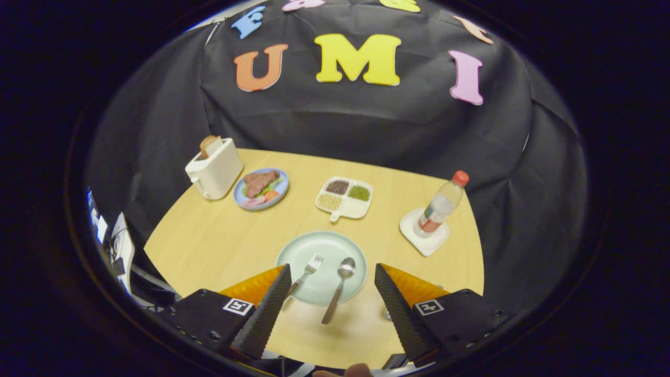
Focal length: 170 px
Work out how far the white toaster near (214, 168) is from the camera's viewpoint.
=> 41.4 centimetres
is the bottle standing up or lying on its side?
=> standing up
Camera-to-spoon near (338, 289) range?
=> 27.0 centimetres
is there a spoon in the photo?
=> yes, there is
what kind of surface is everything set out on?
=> a light wooden table
